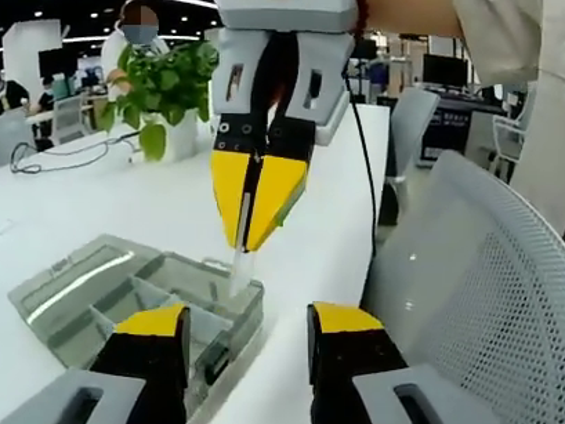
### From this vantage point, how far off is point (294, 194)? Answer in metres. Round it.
0.14 metres

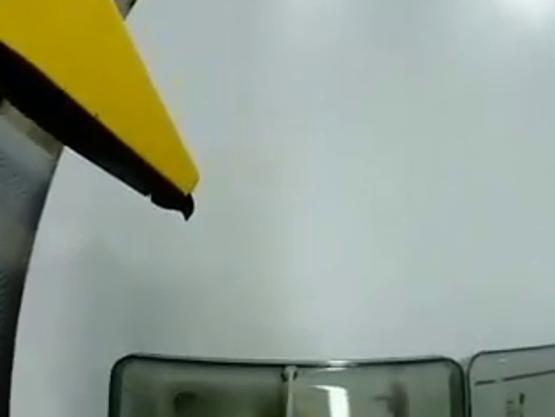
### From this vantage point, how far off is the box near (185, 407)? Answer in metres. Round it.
0.13 metres

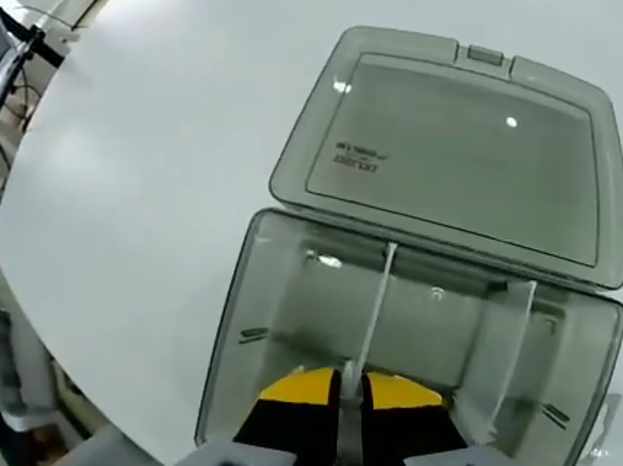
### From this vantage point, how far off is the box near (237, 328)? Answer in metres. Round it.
0.12 metres

